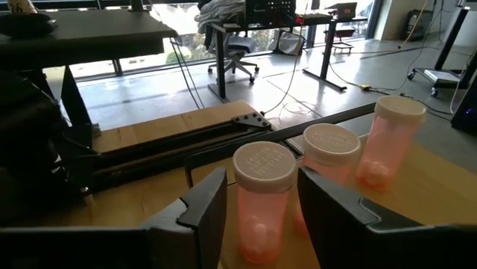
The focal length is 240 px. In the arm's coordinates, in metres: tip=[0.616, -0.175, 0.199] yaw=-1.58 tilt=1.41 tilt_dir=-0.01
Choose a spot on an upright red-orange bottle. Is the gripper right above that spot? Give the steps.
Upright red-orange bottle: pixel (260, 205)
Where the gripper would land: (266, 176)
Error right in the image ≈ -0.004 m
Error up in the image ≈ -0.011 m
Image right, in the arm's axes = (cos(yaw), sin(yaw)) = (cos(-1.58), sin(-1.58)) = (-0.009, -1.000)
Image up, in the arm's axes = (-sin(yaw), cos(yaw)) = (1.000, -0.009)
Move = error right × image right + error up × image up = -0.004 × (-0.009, -1.000) + (-0.011) × (1.000, -0.009) = (-0.011, 0.004) m
Target = tip + move = (0.616, -0.175) + (-0.011, 0.004) = (0.605, -0.171) m
Distance to move = √((-0.011)² + 0.004²) = 0.012 m
Lined up (within 0.02 m)? 0.012 < 0.02, so yes
